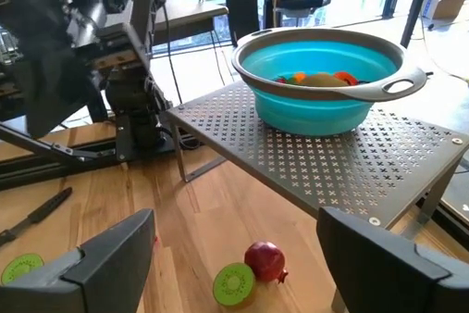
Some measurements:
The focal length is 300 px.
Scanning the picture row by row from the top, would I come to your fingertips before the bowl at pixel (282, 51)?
No.
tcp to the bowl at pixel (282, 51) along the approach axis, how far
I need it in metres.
Approx. 0.36 metres.
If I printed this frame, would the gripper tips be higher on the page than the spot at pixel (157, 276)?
Yes.
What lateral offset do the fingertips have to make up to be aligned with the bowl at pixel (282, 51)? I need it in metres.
Close to 0.09 metres right.
